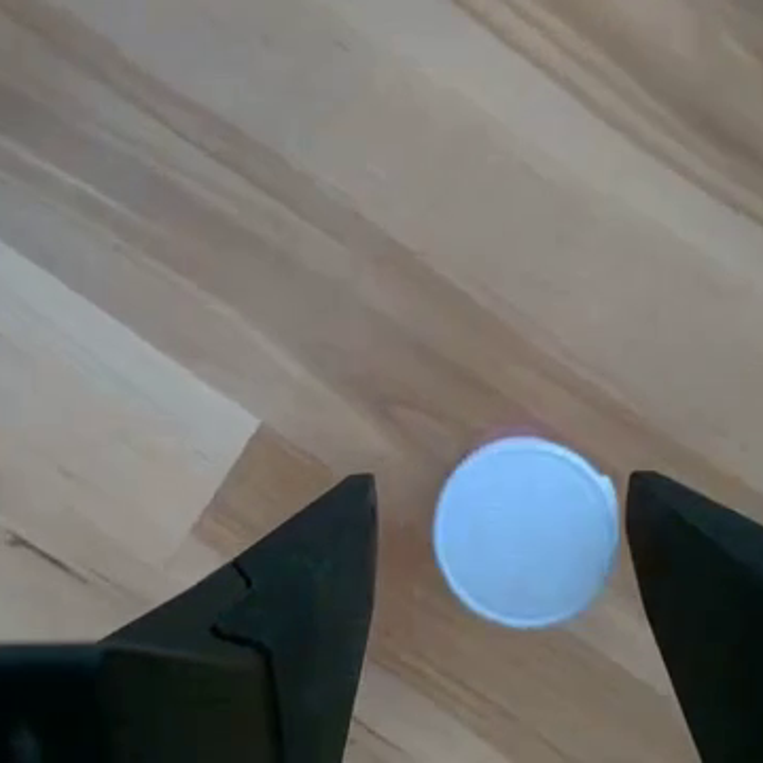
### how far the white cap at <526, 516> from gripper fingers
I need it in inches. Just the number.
0.4

